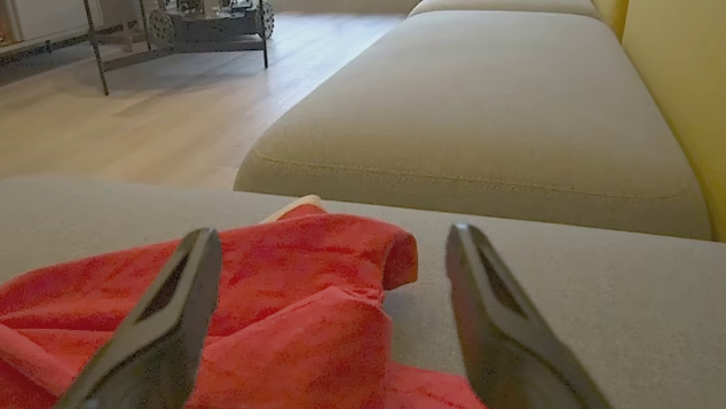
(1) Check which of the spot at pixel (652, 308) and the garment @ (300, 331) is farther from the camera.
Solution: The spot at pixel (652, 308) is the more distant one.
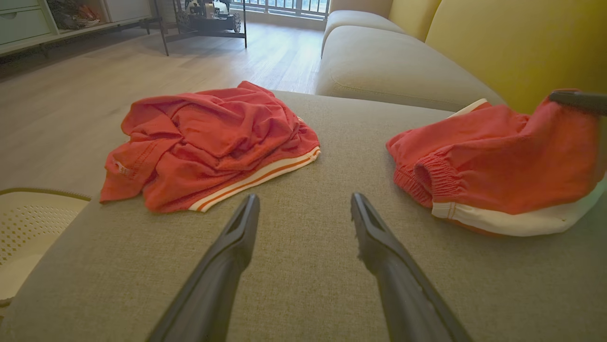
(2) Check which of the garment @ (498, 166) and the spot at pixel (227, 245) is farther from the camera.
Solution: The garment @ (498, 166) is the more distant one.
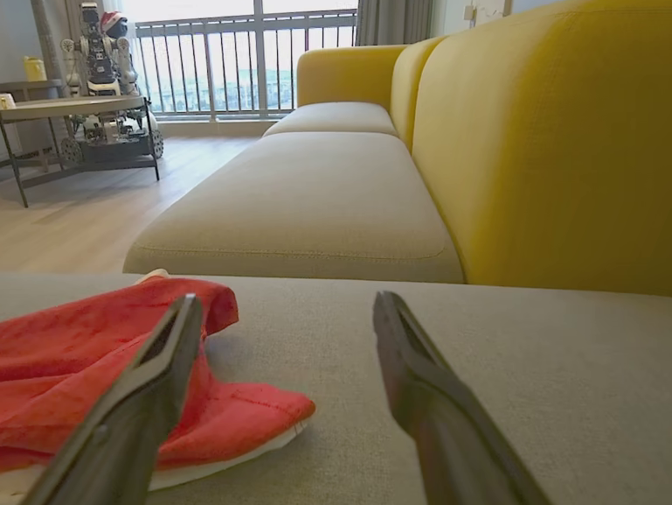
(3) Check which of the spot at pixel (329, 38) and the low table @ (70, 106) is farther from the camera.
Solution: The spot at pixel (329, 38) is the more distant one.
